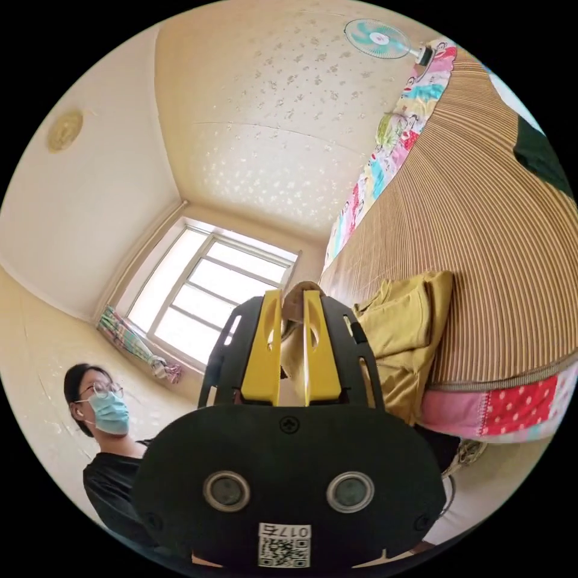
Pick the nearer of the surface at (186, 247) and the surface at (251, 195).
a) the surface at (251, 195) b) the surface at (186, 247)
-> a)
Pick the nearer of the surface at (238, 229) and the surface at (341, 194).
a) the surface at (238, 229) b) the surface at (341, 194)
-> b)
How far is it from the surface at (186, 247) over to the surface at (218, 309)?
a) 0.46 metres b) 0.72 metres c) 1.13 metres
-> c)
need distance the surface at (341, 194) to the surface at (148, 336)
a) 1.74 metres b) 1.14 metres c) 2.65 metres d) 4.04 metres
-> c)
